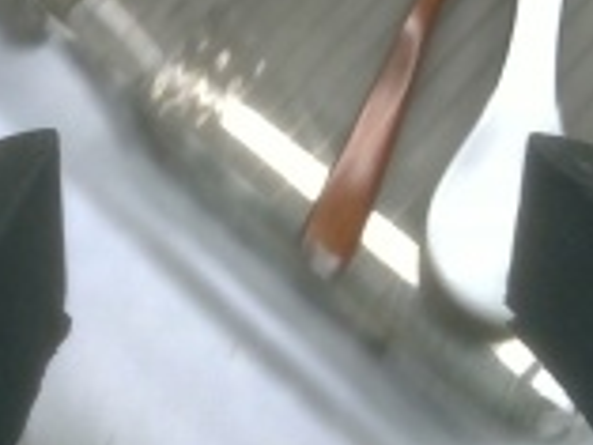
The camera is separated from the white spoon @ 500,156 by 23.7 cm.
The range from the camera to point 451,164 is 25.1 cm.
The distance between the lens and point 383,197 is 24.9 cm.
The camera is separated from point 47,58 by 27.1 cm.
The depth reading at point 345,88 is 26.0 cm.
